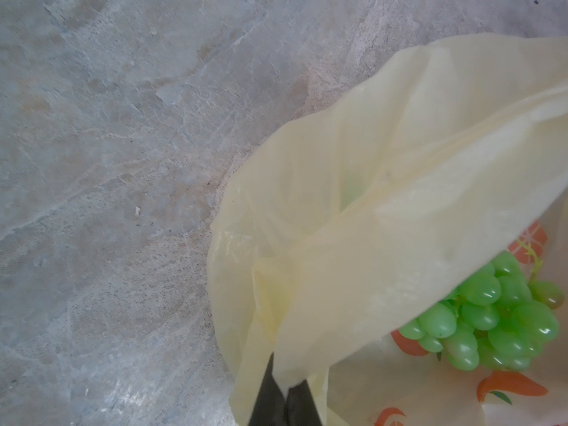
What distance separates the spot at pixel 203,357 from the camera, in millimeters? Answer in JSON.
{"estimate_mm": 139}
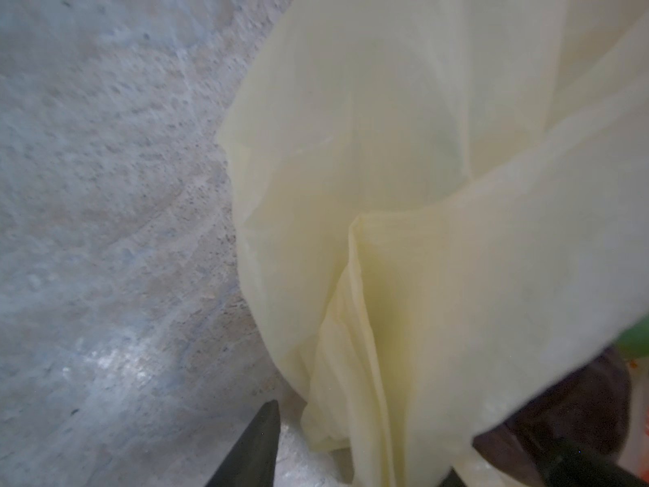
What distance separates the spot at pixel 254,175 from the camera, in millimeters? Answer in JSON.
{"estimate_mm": 93}
